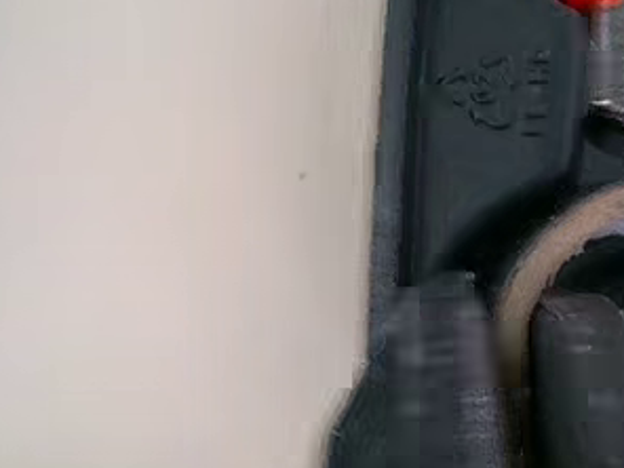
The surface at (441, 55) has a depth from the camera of 0.119 meters.
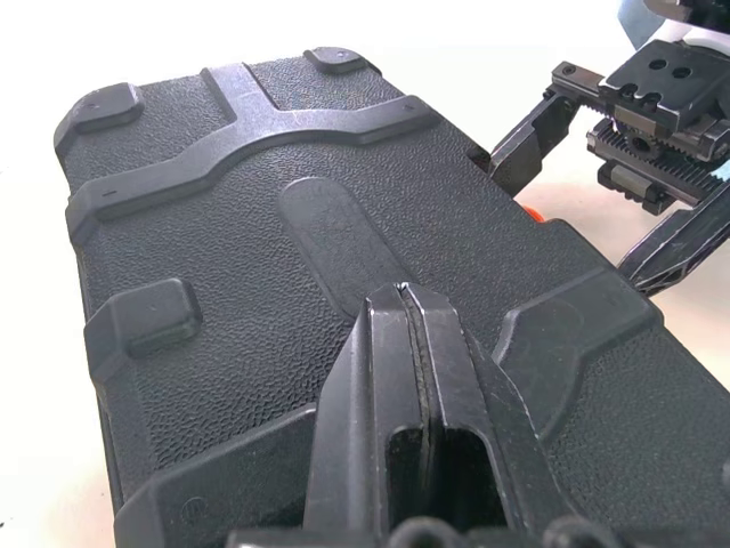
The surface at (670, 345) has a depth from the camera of 0.117 meters.
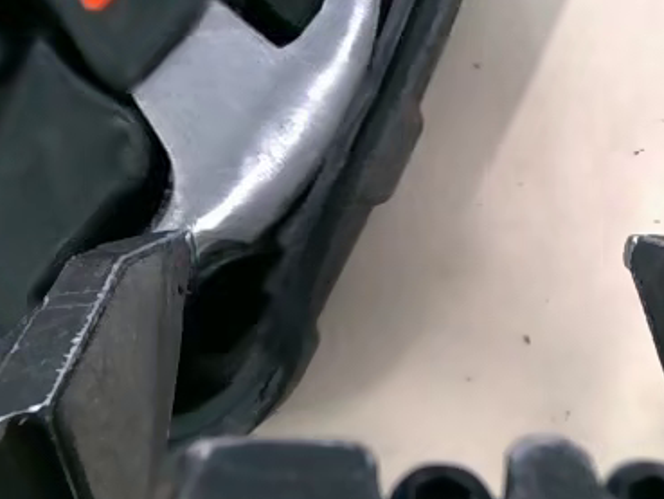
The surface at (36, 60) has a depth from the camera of 0.137 meters.
